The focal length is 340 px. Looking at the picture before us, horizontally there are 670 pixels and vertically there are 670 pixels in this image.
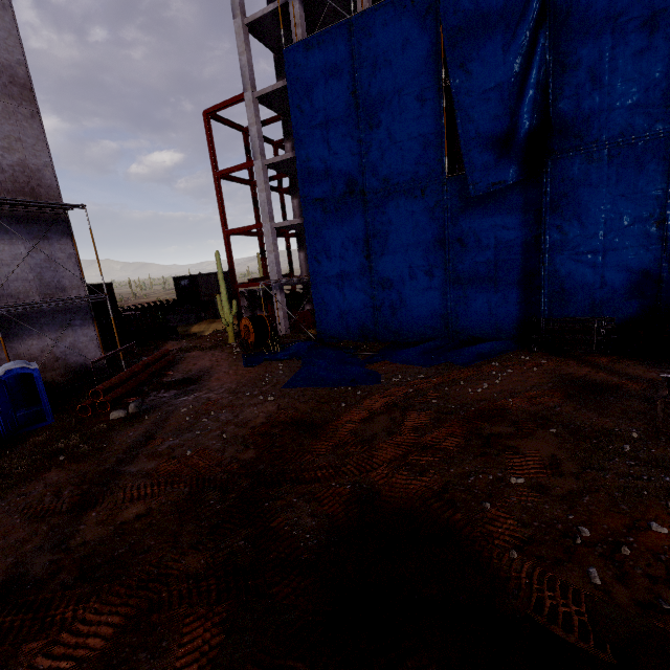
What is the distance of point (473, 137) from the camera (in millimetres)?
14609

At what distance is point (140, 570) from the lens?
5.67 metres

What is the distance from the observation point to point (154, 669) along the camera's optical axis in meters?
4.25

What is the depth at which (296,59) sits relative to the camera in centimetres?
1758

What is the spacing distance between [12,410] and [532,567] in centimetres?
1544

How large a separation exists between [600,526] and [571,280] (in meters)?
12.1

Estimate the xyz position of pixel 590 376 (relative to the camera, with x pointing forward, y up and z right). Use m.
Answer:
(11.34, -1.40, 8.67)

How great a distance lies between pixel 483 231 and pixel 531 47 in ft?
23.0

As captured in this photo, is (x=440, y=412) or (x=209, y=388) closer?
(x=440, y=412)

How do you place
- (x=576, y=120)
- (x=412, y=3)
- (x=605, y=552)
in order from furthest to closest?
1. (x=412, y=3)
2. (x=576, y=120)
3. (x=605, y=552)

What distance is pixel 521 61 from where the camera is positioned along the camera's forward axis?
13484mm

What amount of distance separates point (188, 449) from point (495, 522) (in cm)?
775

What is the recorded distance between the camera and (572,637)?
395 cm

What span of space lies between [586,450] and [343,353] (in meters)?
11.1

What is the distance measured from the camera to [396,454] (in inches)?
317

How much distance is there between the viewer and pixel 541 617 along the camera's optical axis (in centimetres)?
421

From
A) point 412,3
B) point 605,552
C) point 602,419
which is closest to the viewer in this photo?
point 605,552

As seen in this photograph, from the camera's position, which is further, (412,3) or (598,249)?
(412,3)

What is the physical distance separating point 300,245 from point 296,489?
71.9 feet

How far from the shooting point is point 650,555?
4.87m

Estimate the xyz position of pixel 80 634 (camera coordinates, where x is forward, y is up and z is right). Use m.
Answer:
(4.64, -4.16, -3.53)

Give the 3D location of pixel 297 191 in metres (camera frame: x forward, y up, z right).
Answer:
(25.75, 11.06, -2.86)

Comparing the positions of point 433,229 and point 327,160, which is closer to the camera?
point 433,229
